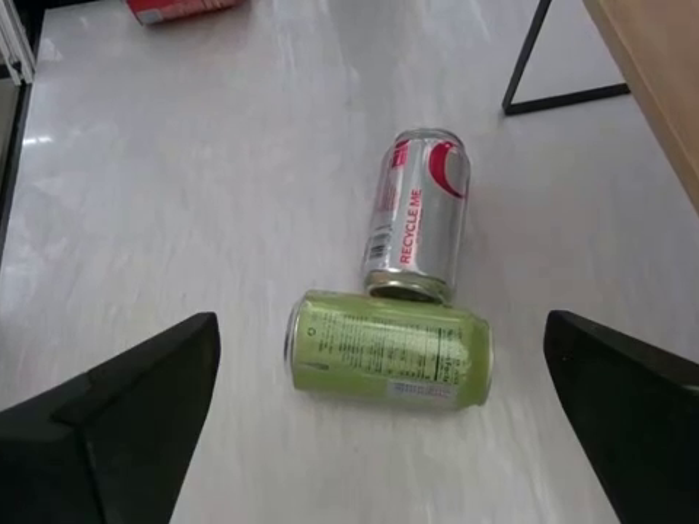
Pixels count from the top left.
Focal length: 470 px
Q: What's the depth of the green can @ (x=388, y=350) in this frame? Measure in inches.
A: 10.8 inches
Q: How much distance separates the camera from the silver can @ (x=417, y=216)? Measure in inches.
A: 12.1 inches
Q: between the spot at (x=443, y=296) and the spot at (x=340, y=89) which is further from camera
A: the spot at (x=340, y=89)
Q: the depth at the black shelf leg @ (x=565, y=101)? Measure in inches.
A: 16.2 inches
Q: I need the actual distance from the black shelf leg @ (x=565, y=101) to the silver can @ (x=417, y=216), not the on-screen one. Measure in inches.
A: 8.2 inches
